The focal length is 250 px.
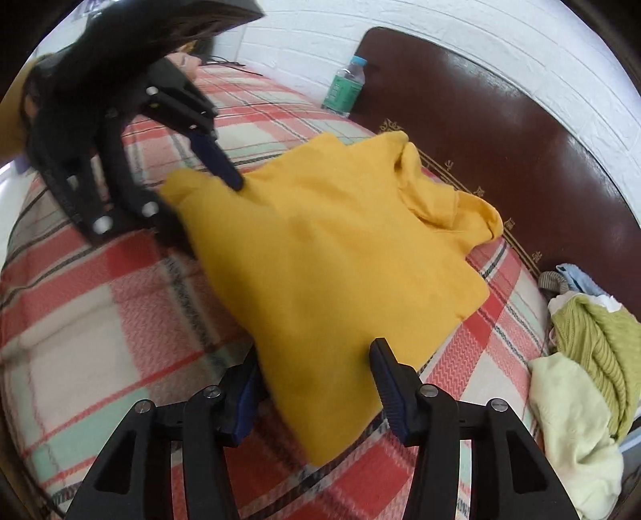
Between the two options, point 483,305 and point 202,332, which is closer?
point 202,332

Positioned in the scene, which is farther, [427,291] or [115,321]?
[427,291]

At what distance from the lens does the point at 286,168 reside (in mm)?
194

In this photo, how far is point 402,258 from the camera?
17.7 cm

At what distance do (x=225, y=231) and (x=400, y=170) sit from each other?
22.4 cm

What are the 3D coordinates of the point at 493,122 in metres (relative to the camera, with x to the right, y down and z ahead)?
(0.286, -0.265, 0.274)

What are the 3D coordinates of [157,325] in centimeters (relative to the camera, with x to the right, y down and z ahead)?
(-8.8, 2.4, 11.0)

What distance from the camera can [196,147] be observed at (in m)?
0.14

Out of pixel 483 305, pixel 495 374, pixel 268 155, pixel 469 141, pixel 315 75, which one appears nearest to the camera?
pixel 495 374

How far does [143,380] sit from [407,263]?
18.4 centimetres

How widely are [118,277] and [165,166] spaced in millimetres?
136

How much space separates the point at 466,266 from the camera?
19.9 centimetres

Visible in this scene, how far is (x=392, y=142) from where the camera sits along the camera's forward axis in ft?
0.88

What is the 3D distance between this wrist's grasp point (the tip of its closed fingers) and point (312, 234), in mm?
66

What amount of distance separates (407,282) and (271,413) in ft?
0.40

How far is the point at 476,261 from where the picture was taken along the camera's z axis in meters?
0.25

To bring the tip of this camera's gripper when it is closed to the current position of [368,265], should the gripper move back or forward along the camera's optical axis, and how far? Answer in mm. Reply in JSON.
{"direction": "forward", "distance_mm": 32}

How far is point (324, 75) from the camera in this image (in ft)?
1.58

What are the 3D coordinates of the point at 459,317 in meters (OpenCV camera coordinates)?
(0.106, 0.029, 0.169)

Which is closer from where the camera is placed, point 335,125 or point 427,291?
point 427,291

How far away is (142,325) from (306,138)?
30.8 cm

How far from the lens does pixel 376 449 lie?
0.362ft

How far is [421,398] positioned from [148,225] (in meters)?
0.14

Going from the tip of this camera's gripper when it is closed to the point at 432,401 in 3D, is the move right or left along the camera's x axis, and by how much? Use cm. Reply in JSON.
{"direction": "right", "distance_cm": 3.5}

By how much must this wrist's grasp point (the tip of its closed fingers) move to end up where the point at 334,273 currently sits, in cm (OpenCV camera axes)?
(0.5, -4.0, 0.4)

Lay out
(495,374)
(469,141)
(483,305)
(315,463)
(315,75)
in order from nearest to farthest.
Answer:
(315,463) → (495,374) → (483,305) → (469,141) → (315,75)

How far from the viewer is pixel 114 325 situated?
0.10 meters
